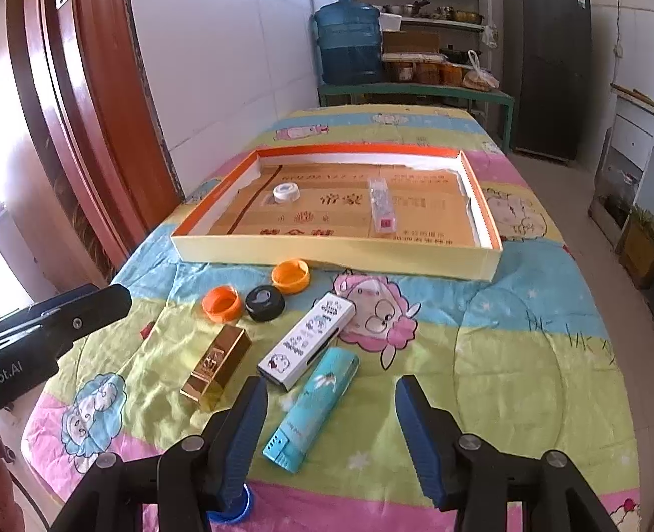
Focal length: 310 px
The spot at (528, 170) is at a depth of 1.62 m.
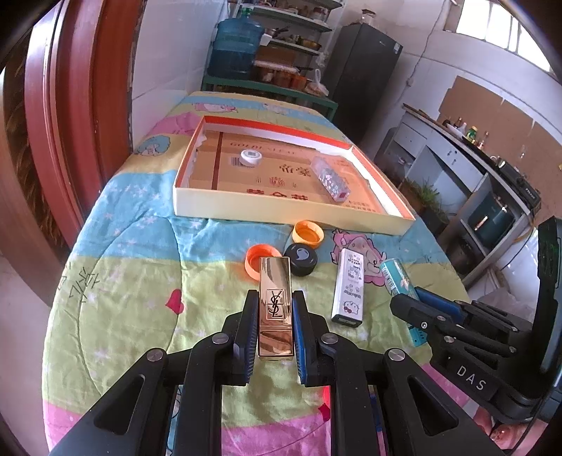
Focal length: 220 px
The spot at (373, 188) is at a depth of 0.34 m.
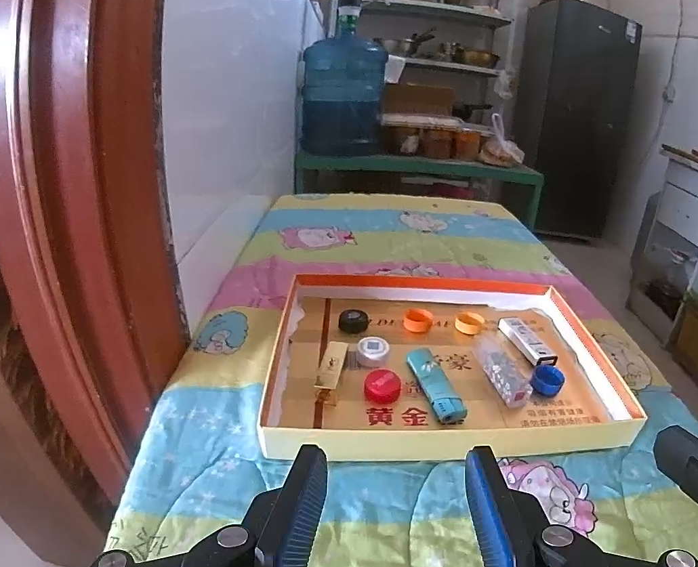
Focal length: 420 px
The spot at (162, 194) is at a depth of 0.34 m.
